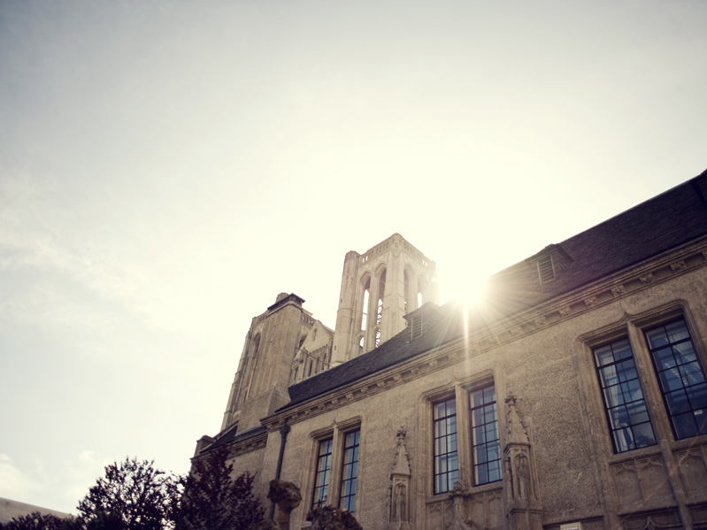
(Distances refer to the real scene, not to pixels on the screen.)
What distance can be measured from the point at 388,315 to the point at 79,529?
1546 inches

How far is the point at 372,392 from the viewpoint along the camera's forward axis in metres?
15.9

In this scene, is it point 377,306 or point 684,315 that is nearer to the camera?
point 684,315

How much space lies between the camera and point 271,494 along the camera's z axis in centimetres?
1008

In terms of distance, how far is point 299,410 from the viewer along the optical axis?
18.2 meters

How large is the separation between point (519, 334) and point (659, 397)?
3610mm

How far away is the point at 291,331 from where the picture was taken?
25307 mm

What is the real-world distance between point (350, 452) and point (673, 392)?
9661 millimetres

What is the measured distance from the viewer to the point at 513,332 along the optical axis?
42.0 ft

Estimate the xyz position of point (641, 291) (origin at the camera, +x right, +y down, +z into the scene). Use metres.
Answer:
(6.51, 0.61, 10.93)

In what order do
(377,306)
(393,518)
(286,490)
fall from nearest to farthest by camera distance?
(286,490)
(393,518)
(377,306)

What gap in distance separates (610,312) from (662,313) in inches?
42.1

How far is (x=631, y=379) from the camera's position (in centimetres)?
1048

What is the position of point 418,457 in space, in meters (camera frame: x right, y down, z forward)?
(1.76, 5.25, 13.32)

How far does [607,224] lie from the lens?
15723 mm

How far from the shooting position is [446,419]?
1366 cm

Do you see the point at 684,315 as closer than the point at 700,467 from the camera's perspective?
No

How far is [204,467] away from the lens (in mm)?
17937

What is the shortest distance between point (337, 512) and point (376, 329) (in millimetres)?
49758

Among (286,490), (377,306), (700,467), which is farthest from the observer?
(377,306)

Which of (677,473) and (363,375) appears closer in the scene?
(677,473)

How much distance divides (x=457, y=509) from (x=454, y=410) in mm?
2815

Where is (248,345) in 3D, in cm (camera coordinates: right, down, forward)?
(-1372, 1056, 6481)
